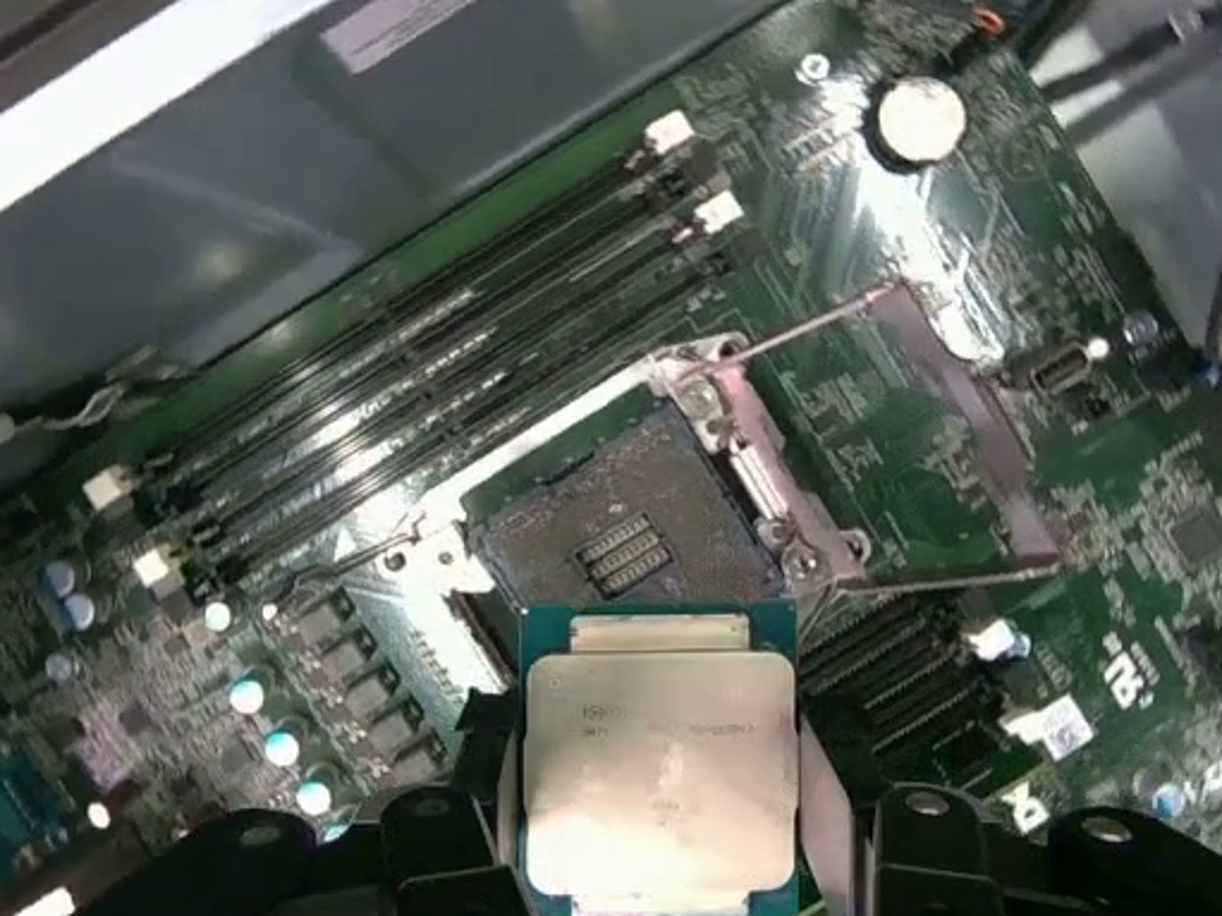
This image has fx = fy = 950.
With x increasing toward the image's left edge, which of the socket or the round coin battery at <921, 115> has the smaller x? -> The round coin battery
Is the round coin battery at <921, 115>'s pixel column index in the image higher than the socket's? -> Yes
Using screen coordinates where y increases downward, is the dy needed to move a cursor from the socket to the round coin battery at <921, 115> positive or negative? -> Negative
